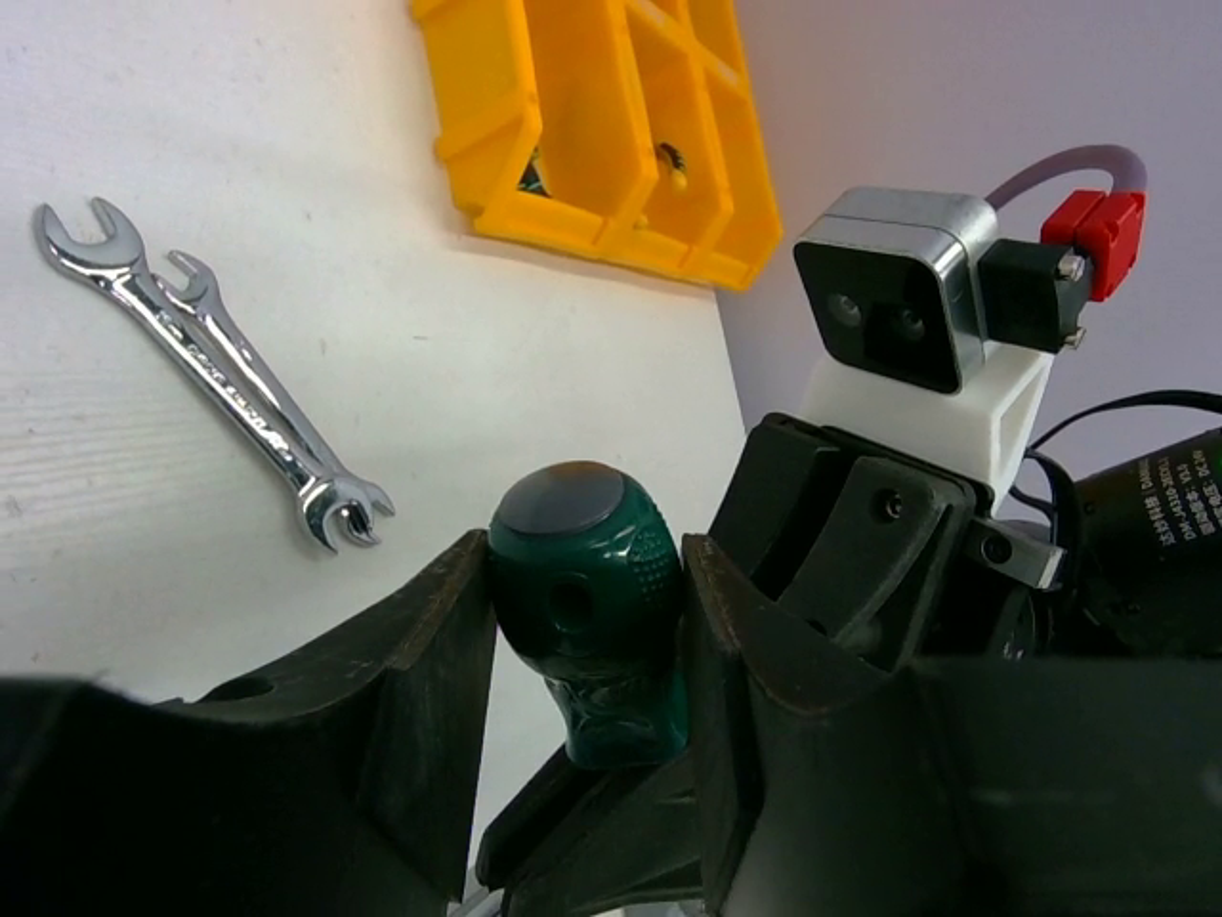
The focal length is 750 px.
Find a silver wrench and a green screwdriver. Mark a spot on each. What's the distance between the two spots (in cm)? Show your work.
Silver wrench: pixel (111, 266), depth ≈ 27.3 cm
Green screwdriver: pixel (583, 562), depth ≈ 12.1 cm
Offset across the image ≈ 20.2 cm
Depth offset = 27.3 − 12.1 = 15.2 cm
Distance = √(offset across the image² + depth offset²) = √(20.2² + 15.2²) = 25.3 cm
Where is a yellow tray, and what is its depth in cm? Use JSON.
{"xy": [587, 94], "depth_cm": 51.1}
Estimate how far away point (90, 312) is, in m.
0.268
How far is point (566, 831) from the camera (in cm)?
14.7
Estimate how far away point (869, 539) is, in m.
0.160
